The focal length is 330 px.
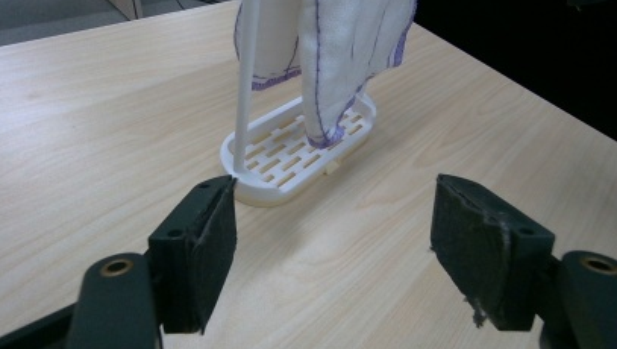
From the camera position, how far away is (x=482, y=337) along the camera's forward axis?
0.223 meters

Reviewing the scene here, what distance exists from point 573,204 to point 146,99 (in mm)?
430

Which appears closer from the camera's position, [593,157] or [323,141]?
[323,141]

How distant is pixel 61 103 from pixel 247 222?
195 millimetres

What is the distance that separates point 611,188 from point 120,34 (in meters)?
0.563

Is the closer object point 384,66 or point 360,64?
point 360,64

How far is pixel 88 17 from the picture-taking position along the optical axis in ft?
4.562

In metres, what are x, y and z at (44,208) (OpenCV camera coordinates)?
(-0.177, 0.023, 0.219)

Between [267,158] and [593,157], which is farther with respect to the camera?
[593,157]

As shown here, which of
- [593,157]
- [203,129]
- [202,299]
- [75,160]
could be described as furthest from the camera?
[593,157]

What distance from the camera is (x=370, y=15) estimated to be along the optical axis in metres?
0.185

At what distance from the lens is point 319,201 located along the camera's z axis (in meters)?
0.268

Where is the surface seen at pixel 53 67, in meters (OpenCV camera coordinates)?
(-0.237, -0.100, 0.305)

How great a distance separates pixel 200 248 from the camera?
0.070m

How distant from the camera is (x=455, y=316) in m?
0.229

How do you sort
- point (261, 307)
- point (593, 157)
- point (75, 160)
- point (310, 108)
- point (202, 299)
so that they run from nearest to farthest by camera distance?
point (202, 299) < point (310, 108) < point (261, 307) < point (75, 160) < point (593, 157)

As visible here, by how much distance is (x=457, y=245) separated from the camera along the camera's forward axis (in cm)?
8.5

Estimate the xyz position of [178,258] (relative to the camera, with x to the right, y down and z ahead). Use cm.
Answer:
(-2.6, 1.7, 6.6)

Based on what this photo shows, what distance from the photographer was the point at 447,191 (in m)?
0.088

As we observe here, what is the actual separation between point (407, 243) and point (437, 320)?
0.059m

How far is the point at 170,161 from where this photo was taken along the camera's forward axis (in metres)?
0.264

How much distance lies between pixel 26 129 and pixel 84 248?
123 millimetres

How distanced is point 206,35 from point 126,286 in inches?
15.25
